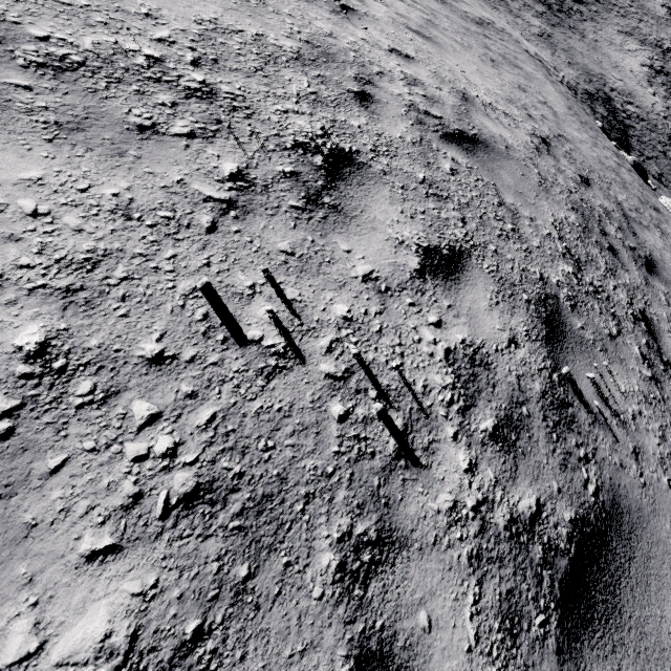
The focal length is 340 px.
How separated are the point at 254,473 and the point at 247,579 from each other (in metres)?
0.31

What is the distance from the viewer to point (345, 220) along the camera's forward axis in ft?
7.09

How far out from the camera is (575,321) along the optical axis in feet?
9.94

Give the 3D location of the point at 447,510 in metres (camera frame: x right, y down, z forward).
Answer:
(0.50, 0.78, 1.50)

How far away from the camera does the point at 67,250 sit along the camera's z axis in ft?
4.23

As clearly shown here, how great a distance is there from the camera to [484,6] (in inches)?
912

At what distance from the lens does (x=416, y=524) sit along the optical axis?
140 cm

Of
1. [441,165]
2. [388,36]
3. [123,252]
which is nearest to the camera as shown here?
[123,252]

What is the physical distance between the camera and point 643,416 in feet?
9.14

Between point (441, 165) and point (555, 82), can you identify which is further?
point (555, 82)

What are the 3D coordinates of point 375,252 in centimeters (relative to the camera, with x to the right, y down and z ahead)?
(26, -53, 215)

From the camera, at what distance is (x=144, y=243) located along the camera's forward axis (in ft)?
4.74

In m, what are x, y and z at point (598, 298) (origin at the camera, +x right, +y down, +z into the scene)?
(2.81, -0.40, 3.59)

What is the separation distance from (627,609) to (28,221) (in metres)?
3.24

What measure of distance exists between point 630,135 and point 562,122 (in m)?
34.3

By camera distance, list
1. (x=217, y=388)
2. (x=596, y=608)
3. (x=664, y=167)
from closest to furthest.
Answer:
(x=217, y=388)
(x=596, y=608)
(x=664, y=167)

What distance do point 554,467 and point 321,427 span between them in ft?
4.88

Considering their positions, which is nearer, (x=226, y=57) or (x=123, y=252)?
(x=123, y=252)

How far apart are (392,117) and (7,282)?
11.2 ft

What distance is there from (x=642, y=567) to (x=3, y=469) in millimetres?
2973

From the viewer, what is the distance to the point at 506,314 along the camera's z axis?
252 cm

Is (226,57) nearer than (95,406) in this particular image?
No

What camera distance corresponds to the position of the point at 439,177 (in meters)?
3.14
